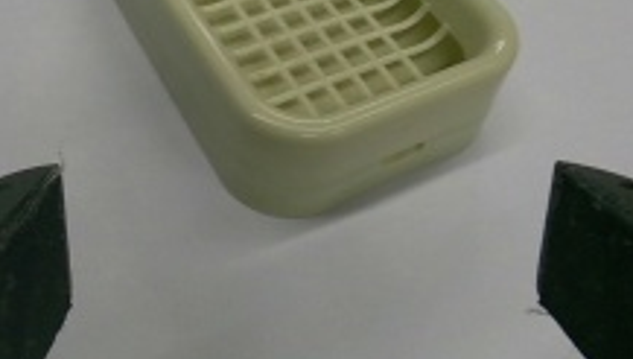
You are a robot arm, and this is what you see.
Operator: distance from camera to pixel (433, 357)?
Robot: 15.5cm
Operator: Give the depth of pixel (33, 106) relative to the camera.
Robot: 17.4cm
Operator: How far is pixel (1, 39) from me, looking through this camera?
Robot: 18.6cm
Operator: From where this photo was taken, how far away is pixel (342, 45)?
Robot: 18.4cm
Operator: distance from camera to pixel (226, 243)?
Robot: 16.1cm
